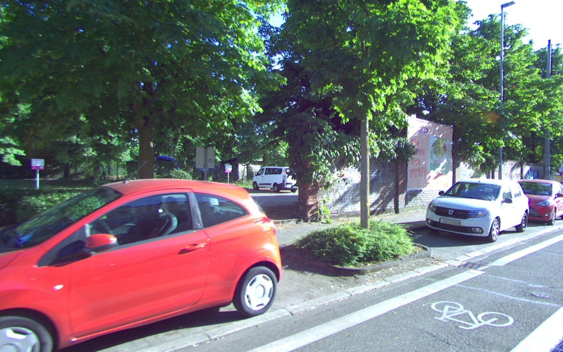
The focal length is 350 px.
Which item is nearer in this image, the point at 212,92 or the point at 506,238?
the point at 212,92

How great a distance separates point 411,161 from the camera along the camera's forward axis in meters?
13.2

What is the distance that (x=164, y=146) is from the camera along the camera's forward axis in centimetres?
2847

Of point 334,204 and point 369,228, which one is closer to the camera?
point 369,228

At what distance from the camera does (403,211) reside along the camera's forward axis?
12.7m

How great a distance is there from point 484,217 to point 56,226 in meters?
8.91

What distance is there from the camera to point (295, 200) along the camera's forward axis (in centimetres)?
1030

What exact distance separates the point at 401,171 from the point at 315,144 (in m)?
4.76

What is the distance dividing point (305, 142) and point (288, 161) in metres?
0.83

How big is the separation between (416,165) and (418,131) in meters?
1.31

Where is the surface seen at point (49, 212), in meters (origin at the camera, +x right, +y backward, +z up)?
(-2.20, -3.36, -0.33)

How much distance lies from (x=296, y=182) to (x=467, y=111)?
11933 millimetres

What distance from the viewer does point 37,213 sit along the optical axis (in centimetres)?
354

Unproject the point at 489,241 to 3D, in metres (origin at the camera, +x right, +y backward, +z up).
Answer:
(5.20, -8.70, -1.57)

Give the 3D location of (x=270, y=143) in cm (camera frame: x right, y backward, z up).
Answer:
(-39, -1255, 114)

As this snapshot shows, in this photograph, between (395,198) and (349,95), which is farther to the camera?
(395,198)

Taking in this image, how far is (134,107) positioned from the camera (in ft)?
25.9

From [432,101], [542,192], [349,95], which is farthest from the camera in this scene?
[432,101]

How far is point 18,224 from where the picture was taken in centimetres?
330

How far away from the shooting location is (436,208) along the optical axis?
31.2ft

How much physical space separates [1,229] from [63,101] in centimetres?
297

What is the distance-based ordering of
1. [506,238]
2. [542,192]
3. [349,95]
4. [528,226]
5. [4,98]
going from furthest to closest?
[542,192]
[528,226]
[506,238]
[4,98]
[349,95]

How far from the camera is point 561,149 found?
1031 inches
